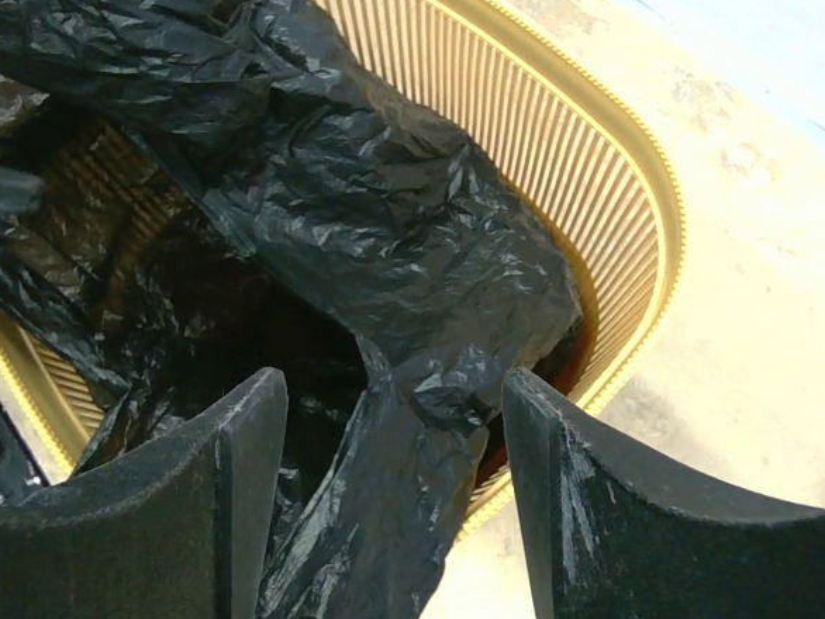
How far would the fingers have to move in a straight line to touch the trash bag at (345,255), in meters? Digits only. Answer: 0.128
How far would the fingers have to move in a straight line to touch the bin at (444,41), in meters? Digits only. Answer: 0.214
